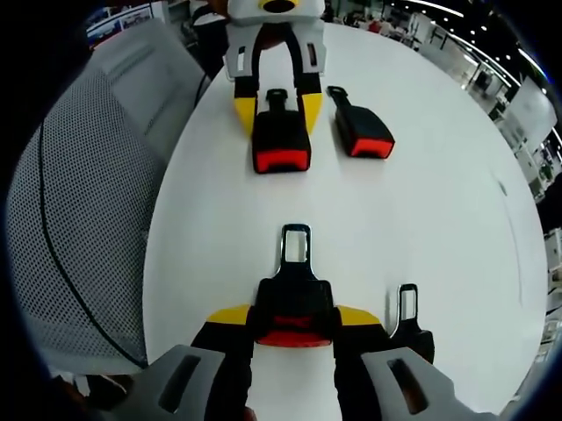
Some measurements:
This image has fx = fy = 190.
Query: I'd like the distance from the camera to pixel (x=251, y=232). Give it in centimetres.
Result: 15.1 centimetres
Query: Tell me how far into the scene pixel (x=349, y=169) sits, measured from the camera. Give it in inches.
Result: 7.0 inches
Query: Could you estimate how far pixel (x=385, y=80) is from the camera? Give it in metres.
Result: 0.292 metres
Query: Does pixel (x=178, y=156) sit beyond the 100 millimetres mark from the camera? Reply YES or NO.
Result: YES
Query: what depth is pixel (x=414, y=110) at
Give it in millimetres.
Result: 248 millimetres
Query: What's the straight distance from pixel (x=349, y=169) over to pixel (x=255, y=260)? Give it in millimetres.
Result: 126 millimetres
